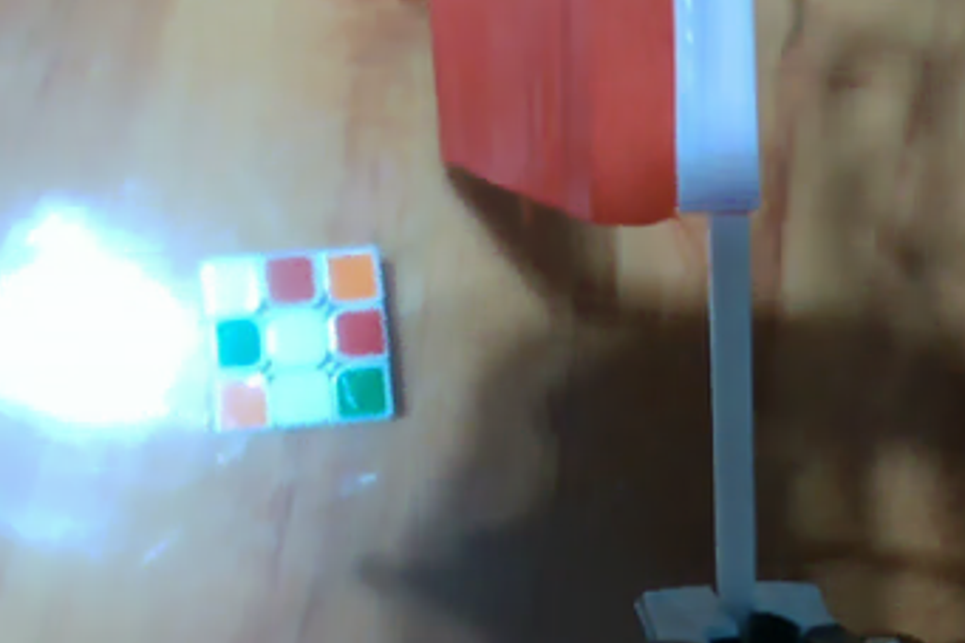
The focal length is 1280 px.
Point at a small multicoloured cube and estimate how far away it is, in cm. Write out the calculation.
Pixel: (295, 304)
Opposite edges: (290, 255), (306, 427)
Apparent size = sqrt((306 - 290)^2 + (427 - 255)^2) = 173 px
True size ≈ 5.3 cm
Depth = focal length * true size / apparent size = 1280 * 5.3 / 173 = 39.2 cm
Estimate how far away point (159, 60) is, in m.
0.442
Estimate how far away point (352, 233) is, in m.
0.453
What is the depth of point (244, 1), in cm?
44.8
